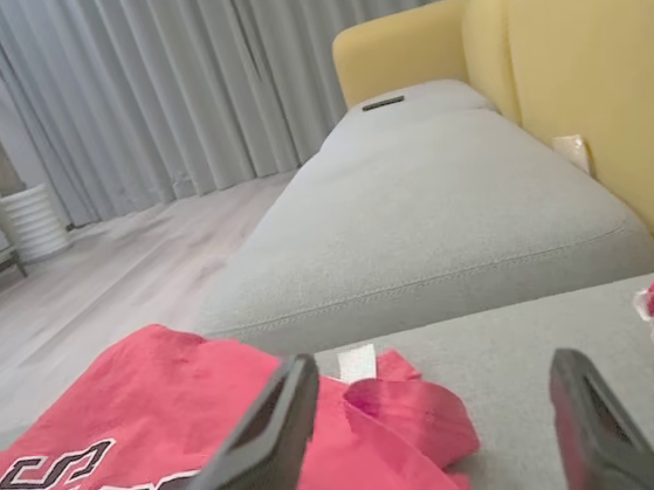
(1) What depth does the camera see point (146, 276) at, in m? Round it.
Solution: Roughly 2.4m from the viewpoint.
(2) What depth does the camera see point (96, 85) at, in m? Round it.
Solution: Roughly 3.9m from the viewpoint.
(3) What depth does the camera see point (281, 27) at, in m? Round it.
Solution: Roughly 3.7m from the viewpoint.
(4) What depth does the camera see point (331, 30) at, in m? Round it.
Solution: Roughly 3.7m from the viewpoint.
